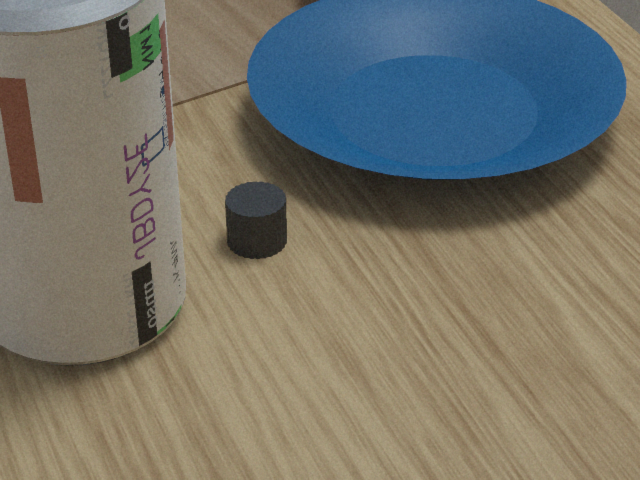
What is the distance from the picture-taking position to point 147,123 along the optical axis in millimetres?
414

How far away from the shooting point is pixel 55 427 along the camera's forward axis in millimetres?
433

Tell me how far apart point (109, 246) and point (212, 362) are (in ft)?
0.176

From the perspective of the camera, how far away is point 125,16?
0.390 m

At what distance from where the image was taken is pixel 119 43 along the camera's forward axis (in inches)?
15.45

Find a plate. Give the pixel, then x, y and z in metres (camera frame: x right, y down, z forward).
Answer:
(437,84), at (0.045, -0.060, 0.576)

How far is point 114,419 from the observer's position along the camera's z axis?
1.429 ft

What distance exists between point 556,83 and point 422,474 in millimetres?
204

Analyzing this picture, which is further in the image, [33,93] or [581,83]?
[581,83]

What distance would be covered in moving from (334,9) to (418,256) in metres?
0.141

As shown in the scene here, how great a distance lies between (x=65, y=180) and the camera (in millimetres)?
408

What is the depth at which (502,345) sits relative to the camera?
461 mm

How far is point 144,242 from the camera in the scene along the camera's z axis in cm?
43.4

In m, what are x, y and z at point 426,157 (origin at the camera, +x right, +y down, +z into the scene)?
(0.038, -0.030, 0.536)

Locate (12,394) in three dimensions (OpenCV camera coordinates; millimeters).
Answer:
(-92, 46, 444)

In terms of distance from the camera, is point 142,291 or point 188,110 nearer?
point 142,291

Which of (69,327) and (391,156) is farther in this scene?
(391,156)

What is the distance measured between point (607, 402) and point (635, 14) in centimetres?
82.7
